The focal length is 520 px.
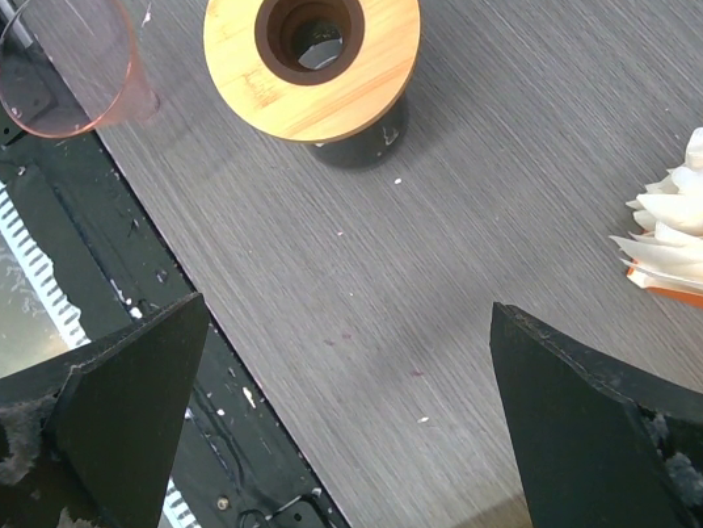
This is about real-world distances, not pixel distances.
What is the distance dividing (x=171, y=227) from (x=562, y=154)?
32.6 centimetres

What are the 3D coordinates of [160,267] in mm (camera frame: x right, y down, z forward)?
(-166, 3, 447)

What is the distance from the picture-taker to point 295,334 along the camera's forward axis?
42.0 centimetres

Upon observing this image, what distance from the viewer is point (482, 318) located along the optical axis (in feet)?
1.281

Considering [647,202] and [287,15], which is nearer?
[287,15]

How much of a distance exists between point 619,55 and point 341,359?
0.314m

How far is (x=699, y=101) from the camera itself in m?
0.365

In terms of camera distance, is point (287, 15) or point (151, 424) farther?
point (287, 15)

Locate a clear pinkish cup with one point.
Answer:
(71, 61)

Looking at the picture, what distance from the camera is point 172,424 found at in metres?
0.127

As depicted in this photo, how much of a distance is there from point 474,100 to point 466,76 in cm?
2.0

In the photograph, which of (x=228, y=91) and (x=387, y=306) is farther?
(x=387, y=306)

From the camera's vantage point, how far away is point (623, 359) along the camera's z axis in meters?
0.369

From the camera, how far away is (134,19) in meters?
0.463

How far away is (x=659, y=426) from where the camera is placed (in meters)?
0.068

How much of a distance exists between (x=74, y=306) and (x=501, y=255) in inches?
14.66

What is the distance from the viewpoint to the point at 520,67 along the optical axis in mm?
391

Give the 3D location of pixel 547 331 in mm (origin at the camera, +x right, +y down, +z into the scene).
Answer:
(45, 15, 117)
